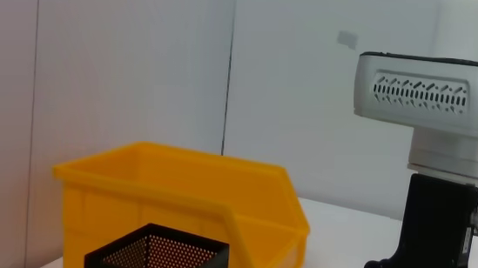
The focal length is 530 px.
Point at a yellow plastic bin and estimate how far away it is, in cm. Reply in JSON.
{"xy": [134, 170], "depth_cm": 60.5}
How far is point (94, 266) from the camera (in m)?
0.344
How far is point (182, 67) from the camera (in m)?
0.769
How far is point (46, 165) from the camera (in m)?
0.558
